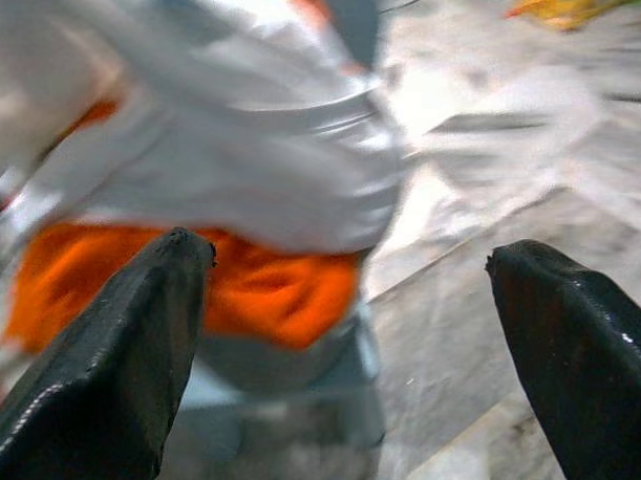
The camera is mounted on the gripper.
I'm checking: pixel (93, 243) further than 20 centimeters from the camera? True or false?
True.
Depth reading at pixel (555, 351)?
Around 7.5 centimeters.
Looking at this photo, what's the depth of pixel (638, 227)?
Around 97.6 centimeters.
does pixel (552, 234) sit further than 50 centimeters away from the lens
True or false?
True.
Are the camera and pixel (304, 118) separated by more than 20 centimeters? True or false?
True.
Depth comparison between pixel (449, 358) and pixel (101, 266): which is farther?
Pixel (449, 358).
